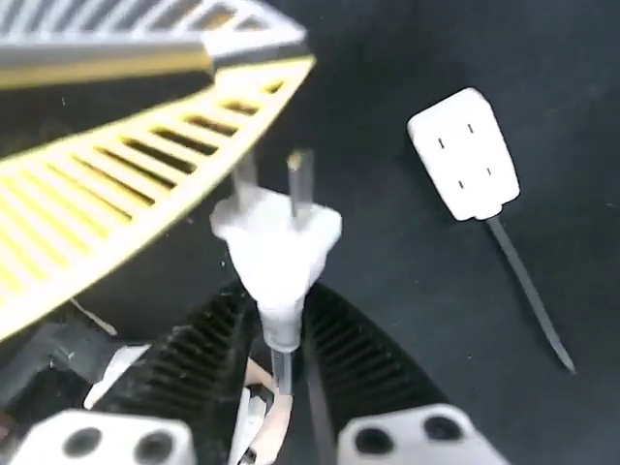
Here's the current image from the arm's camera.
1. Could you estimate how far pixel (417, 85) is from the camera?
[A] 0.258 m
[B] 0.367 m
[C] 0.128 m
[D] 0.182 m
D
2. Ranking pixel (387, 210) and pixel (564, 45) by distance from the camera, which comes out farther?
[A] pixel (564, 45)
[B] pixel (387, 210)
B
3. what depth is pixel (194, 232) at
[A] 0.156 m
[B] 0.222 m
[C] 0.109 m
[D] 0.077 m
B
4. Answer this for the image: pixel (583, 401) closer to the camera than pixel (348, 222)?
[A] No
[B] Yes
A
